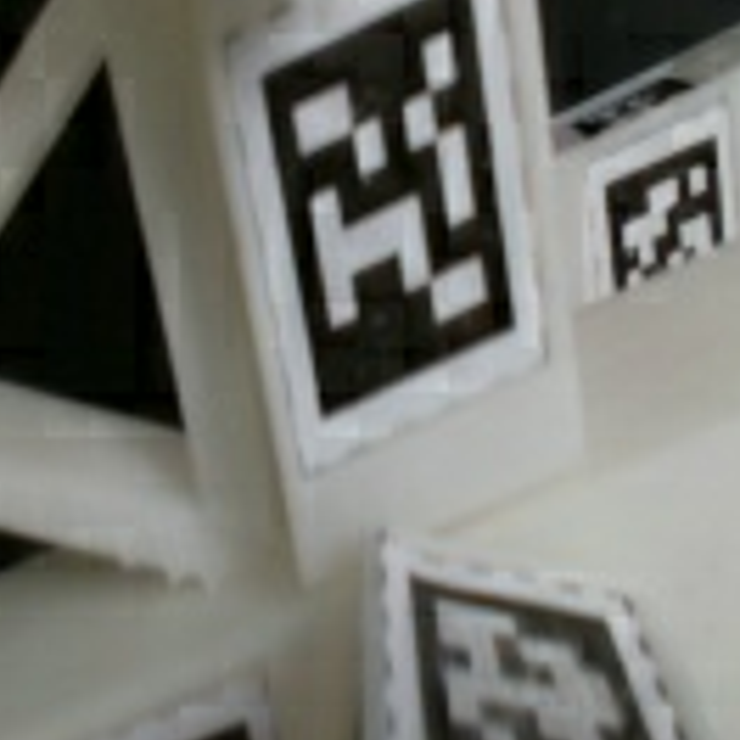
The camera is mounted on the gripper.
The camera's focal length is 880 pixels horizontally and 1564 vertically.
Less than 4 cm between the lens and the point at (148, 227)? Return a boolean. False
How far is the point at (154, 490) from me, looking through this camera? Approximately 10.0 cm.
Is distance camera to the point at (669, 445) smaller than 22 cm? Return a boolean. True
